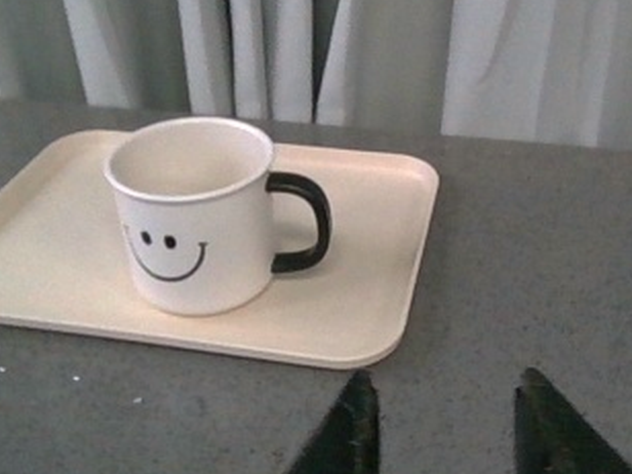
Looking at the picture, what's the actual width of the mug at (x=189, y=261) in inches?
4.4 inches
